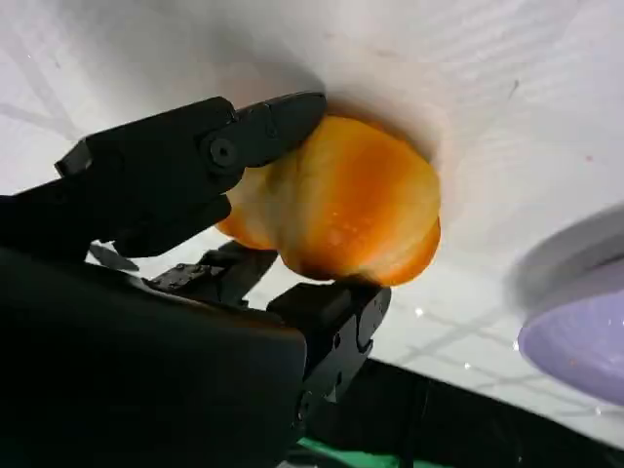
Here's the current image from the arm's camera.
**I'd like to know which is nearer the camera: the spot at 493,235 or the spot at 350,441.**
The spot at 493,235 is closest.

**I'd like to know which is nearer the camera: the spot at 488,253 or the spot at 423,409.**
The spot at 488,253 is closest.

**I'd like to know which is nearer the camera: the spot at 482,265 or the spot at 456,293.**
The spot at 482,265 is closest.

